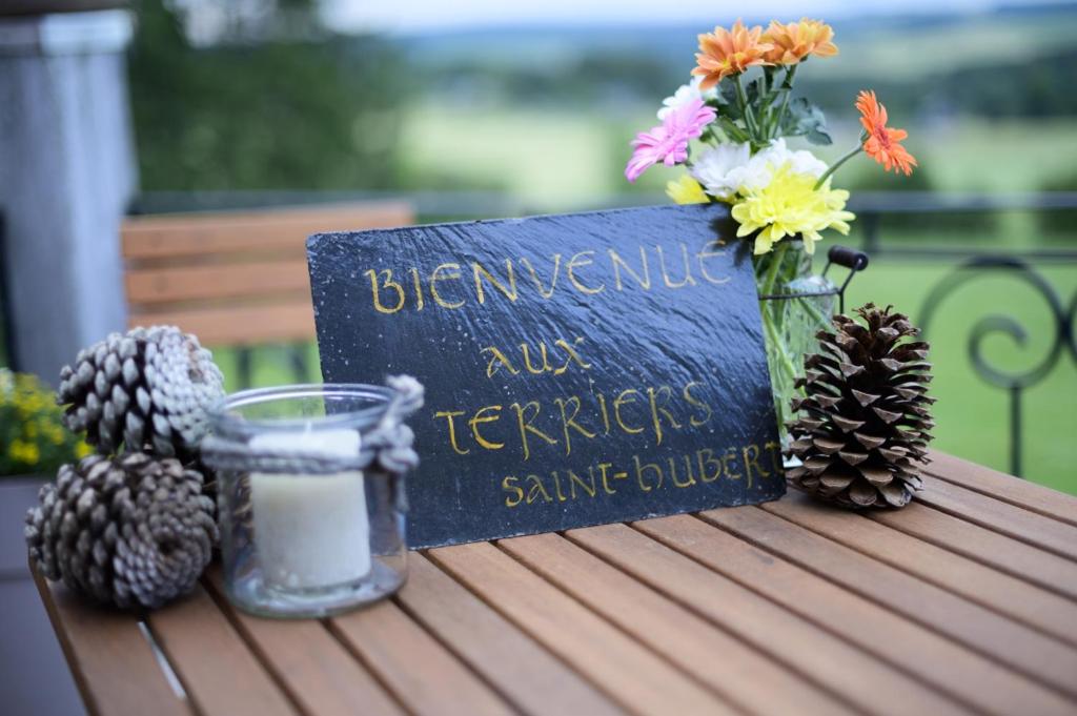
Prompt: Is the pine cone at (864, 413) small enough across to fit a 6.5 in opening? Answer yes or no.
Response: Yes

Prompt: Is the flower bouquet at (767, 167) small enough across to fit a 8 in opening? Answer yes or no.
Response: Yes

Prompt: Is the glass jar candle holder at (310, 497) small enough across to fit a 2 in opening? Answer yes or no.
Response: No

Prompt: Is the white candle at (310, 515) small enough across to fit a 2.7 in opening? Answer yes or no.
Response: Yes

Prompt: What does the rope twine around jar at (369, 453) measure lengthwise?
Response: 0.099 m

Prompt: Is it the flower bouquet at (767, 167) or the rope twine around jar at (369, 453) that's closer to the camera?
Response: The rope twine around jar

